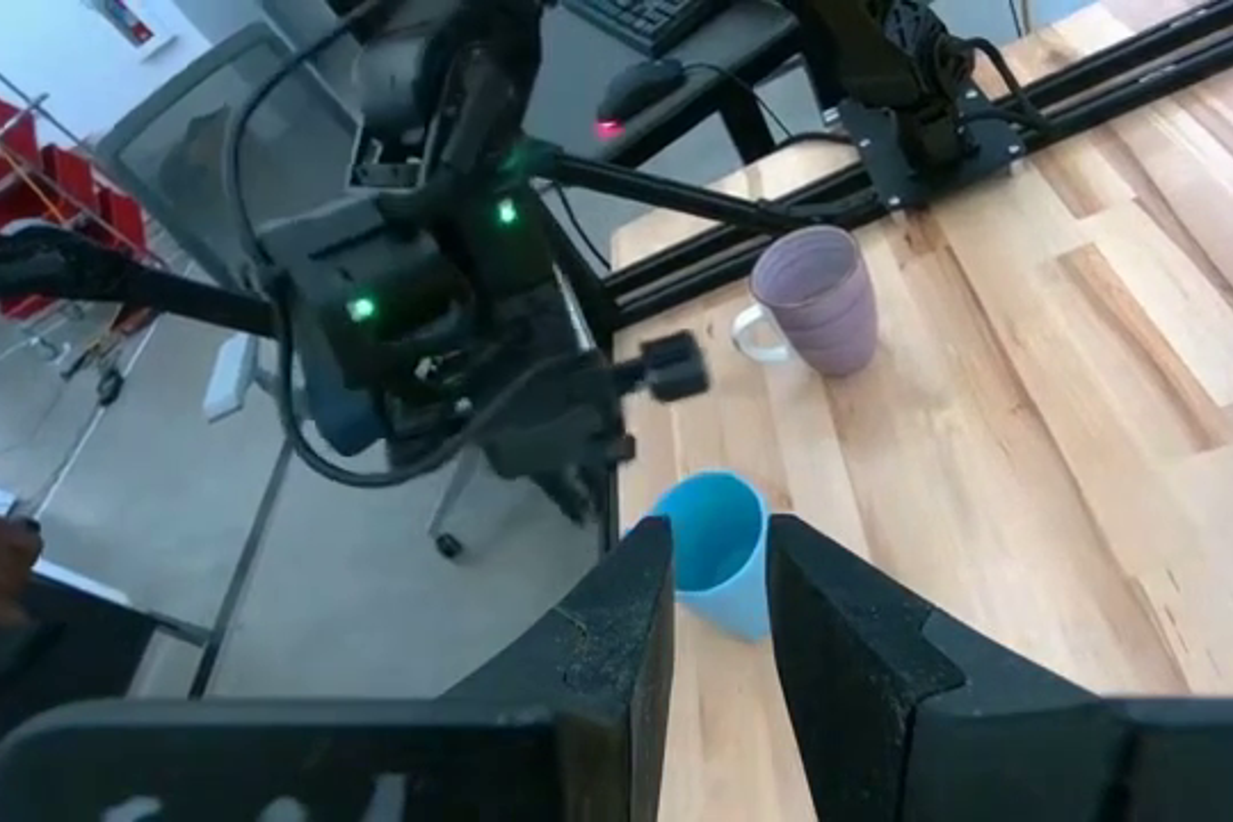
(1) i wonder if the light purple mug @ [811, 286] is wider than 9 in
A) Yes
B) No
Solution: B
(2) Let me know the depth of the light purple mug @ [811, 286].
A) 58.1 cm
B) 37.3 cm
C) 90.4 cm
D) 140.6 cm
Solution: A
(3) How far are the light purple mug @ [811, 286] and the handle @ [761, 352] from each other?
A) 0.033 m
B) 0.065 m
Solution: B
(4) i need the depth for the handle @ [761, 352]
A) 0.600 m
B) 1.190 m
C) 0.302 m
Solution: A
